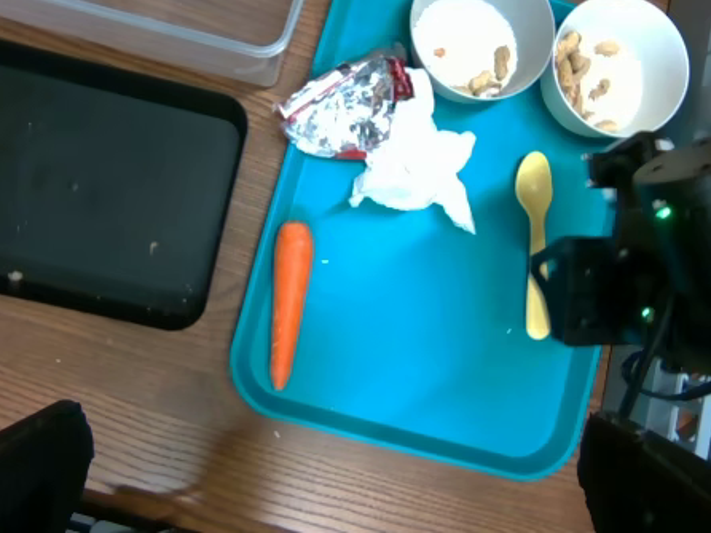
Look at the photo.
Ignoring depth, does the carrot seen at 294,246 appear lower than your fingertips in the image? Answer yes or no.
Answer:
No.
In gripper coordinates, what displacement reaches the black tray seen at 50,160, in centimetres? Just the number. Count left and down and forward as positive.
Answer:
23.4, 4.9, 33.7
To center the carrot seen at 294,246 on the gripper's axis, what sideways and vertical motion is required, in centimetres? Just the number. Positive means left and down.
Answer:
3.3, 10.7
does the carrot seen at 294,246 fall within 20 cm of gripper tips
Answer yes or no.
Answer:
No.
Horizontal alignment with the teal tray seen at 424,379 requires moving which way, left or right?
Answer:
right
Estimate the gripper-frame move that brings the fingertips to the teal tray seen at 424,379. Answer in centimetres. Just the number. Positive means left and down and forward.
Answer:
-7.5, 22.1, 27.5
